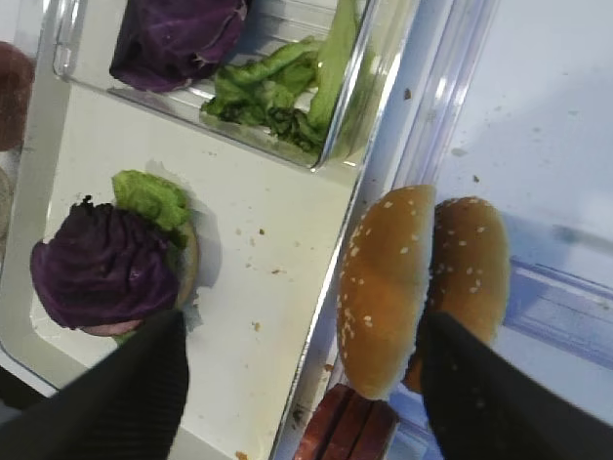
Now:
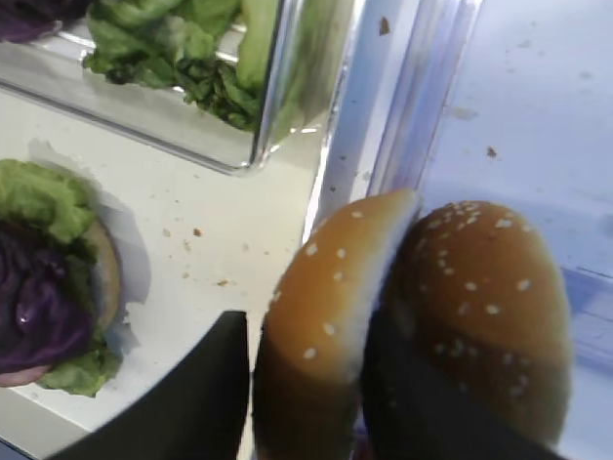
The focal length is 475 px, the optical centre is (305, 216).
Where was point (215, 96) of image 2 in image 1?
[292, 130]
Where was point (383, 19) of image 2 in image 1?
[407, 89]
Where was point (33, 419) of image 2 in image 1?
hidden
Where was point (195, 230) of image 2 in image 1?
[261, 229]
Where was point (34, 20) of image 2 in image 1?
[172, 78]
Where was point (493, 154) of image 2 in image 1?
[477, 180]
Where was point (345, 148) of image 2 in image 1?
[375, 174]
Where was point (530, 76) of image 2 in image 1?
[501, 129]
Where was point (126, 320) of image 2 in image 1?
[195, 302]
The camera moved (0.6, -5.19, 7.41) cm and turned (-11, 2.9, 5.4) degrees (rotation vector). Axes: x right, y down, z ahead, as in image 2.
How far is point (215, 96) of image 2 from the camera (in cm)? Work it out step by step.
Match in image 1: (292, 130)
Lens distortion: small
Without the rotation = (292, 130) rotated by (11, -2.9, -5.4) degrees = (253, 34)
Shift in y = 34 - 96 = -62 px
Pixels from centre = 34 - 216 = -182 px
Depth = (focal length * move down - pixels from centre * move ahead) / shift = (475 * (-5.19) - (-182) * 7.41) / (-62) = (-2465.25 - (-1348.62)) / (-62) = -1116.63 / (-62) = 18.0 cm
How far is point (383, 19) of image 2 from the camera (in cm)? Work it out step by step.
Match in image 1: (407, 89)
Lens distortion: small
Without the rotation = (407, 89) rotated by (11, -2.9, -5.4) degrees = (371, -22)
Shift in y = -22 - 19 = -41 px
Pixels from centre = -22 - 216 = -238 px
Depth = (focal length * move down - pixels from centre * move ahead) / shift = (475 * (-5.19) - (-238) * 7.41) / (-41) = (-2465.25 - (-1763.58)) / (-41) = -701.67 / (-41) = 17.1 cm
